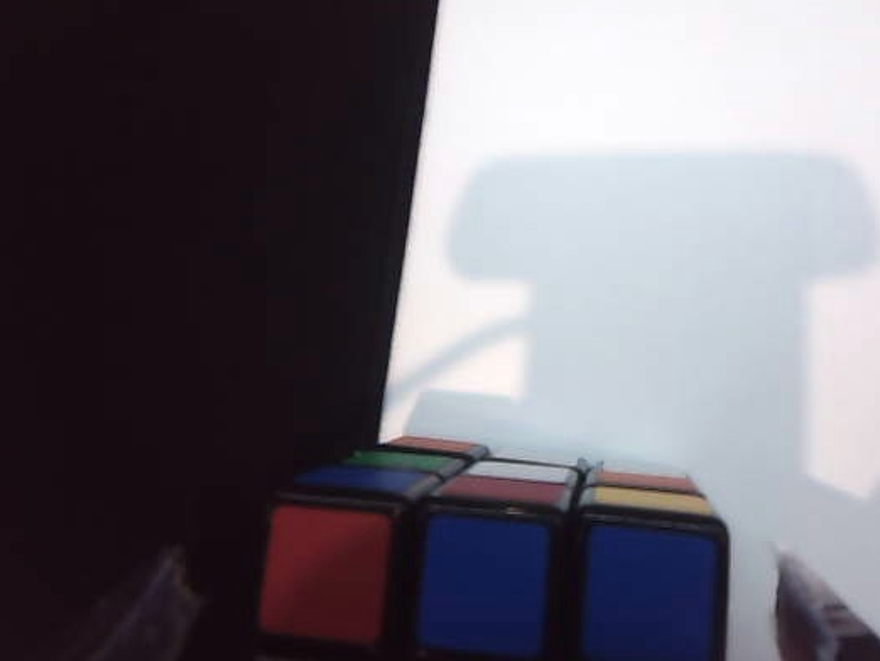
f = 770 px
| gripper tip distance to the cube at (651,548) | 0.02 meters |
